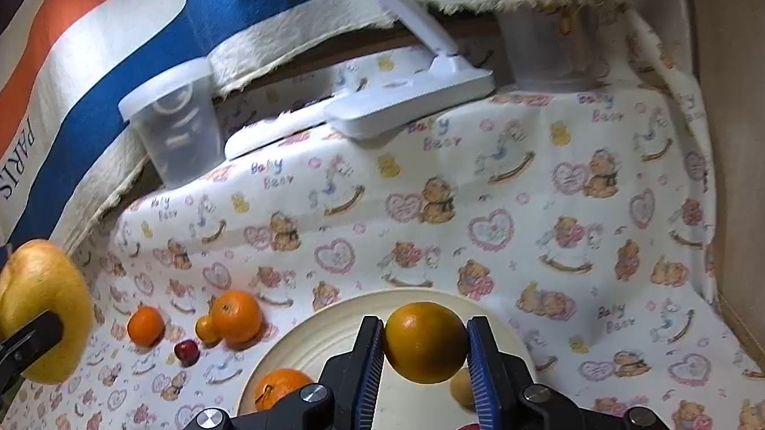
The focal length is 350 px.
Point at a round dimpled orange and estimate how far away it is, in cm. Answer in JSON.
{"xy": [425, 343], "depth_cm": 10.4}
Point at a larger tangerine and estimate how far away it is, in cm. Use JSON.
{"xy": [237, 316], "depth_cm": 27.7}
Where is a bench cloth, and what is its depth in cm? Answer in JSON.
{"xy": [568, 204], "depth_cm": 25.3}
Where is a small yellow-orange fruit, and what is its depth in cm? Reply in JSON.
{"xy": [206, 328], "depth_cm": 28.8}
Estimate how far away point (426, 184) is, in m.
0.264
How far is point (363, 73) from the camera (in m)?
0.325
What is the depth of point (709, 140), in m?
0.198
